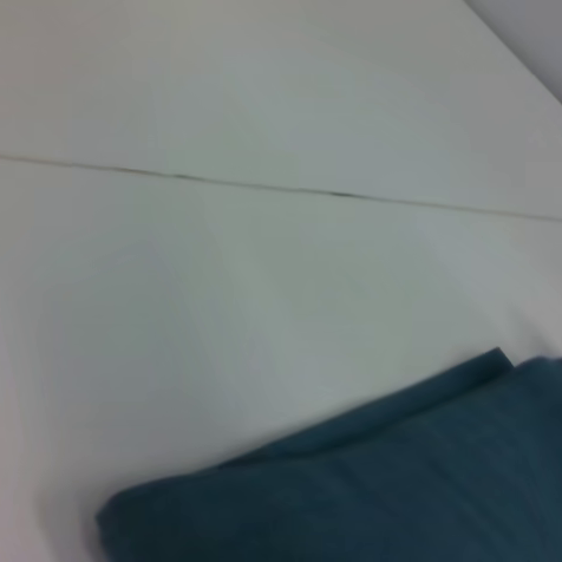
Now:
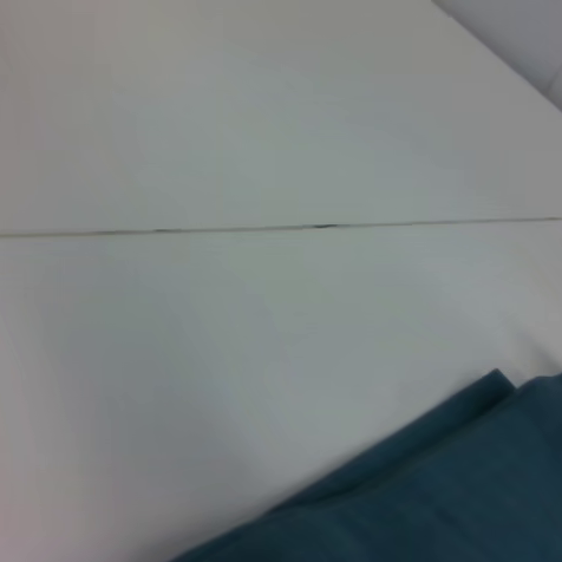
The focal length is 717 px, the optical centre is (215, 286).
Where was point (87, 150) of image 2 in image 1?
[113, 91]
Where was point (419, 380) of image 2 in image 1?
[422, 348]
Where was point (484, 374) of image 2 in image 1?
[485, 351]
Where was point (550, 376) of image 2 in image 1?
[551, 357]
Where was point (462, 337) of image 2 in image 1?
[465, 313]
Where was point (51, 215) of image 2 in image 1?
[74, 147]
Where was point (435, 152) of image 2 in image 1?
[450, 140]
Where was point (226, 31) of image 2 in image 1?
out of view
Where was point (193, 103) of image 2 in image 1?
[218, 61]
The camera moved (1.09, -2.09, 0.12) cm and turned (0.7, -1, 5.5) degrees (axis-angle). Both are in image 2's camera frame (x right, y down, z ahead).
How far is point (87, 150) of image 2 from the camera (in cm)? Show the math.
Match in image 1: (113, 91)
Lens distortion: small
Without the rotation = (113, 91) rotated by (-0.7, 1, -5.5) degrees = (108, 111)
Shift in y = 111 - 150 = -39 px
Pixels from centre = 111 - 286 = -175 px
Depth = (focal length * move down - pixels from centre * move ahead) / shift = (717 * (-2.09) - (-175) * 0.12) / (-39) = (-1498.53 - (-21)) / (-39) = -1477.53 / (-39) = 37.9 cm
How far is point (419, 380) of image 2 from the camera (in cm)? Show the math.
Match in image 1: (422, 348)
Lens distortion: small
Without the rotation = (422, 348) rotated by (-0.7, 1, -5.5) degrees = (441, 336)
Shift in y = 336 - 380 = -44 px
Pixels from centre = 336 - 286 = 50 px
Depth = (focal length * move down - pixels from centre * move ahead) / shift = (717 * (-2.09) - 50 * 0.12) / (-44) = (-1498.53 - 6) / (-44) = -1504.53 / (-44) = 34.2 cm
